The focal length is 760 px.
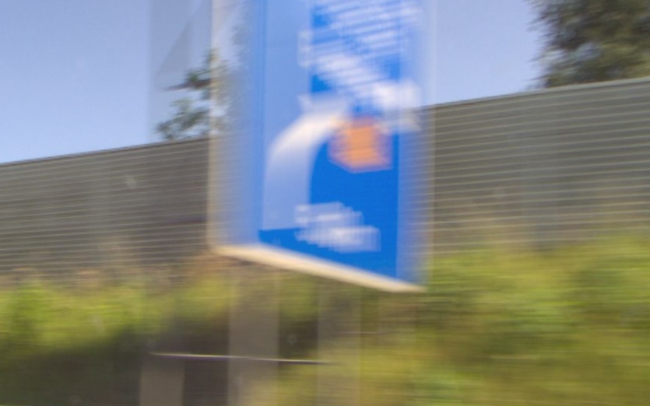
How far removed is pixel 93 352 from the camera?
11101 mm

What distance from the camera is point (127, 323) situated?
11.5 metres

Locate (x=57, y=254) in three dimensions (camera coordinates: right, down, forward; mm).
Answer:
(-5394, 958, 14882)

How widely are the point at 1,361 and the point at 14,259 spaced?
3945mm

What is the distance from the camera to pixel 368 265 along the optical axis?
9.05m

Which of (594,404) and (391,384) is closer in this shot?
(594,404)

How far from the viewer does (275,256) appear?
6957 millimetres

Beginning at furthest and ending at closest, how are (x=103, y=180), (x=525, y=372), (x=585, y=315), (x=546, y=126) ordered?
1. (x=103, y=180)
2. (x=546, y=126)
3. (x=585, y=315)
4. (x=525, y=372)

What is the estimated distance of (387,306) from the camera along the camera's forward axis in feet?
35.3

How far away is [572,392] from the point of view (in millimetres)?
8194

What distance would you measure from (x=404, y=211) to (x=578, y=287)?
2.31 meters

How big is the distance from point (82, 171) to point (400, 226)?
756 cm

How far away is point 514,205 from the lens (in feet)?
38.9

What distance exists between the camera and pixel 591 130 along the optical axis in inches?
461

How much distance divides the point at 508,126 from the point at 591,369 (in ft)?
14.8

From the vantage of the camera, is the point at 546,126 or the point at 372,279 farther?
the point at 546,126

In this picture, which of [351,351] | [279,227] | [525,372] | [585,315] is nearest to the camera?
[279,227]

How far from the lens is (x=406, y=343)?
32.5ft

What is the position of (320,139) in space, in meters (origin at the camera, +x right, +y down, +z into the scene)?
(-0.07, -0.61, 7.99)

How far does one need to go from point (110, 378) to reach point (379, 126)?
5155 mm

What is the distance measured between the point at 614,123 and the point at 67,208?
9839 millimetres

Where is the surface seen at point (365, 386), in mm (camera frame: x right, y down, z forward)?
(490, 2151, 9299)
